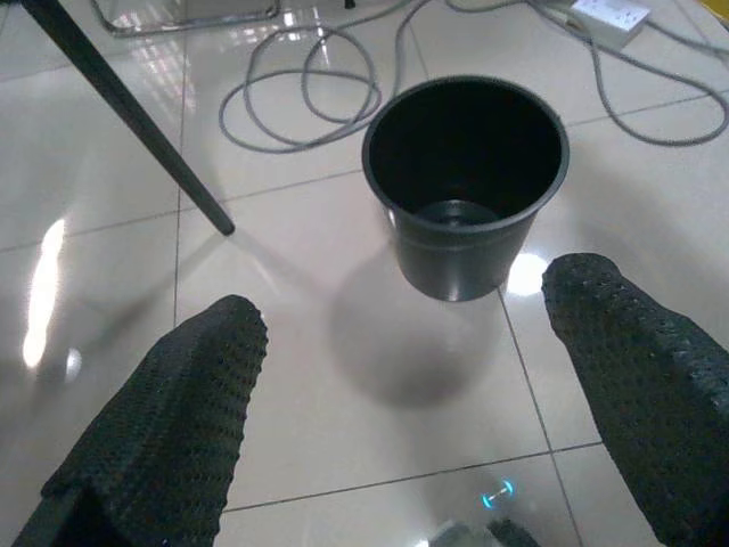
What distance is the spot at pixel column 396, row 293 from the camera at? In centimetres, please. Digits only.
78.7
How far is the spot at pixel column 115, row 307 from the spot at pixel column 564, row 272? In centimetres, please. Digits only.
90.7
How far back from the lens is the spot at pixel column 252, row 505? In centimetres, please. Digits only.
67.1
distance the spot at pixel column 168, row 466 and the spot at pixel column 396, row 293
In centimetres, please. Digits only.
73.0
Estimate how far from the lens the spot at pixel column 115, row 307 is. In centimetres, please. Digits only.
84.7
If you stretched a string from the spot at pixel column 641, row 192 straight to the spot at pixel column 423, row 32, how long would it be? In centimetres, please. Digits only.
59.3
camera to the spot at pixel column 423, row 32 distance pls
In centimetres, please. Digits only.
105.7
